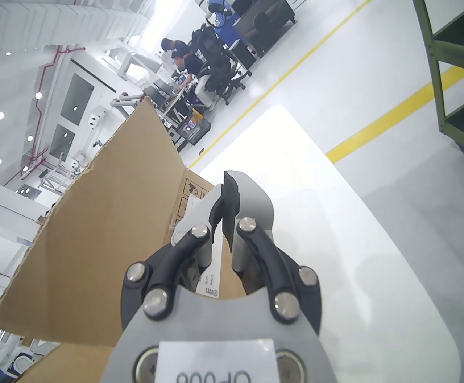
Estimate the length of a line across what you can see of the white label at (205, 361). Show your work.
Physical size ≈ 3.3 cm
Edge pixels: (157, 361), (276, 361)
Apparent size = 276 - 157 = 119 px
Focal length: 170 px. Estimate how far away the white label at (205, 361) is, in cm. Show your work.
Distance from the camera = focal length × physical size / apparent size = 170 × 3.3 / 119 = 4.7 cm
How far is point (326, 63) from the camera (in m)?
1.40
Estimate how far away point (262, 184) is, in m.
0.37
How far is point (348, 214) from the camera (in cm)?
21.6
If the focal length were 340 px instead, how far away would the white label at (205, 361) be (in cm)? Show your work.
Distance from the camera = focal length × physical size / apparent size = 340 × 3.3 / 119 = 9.4 cm
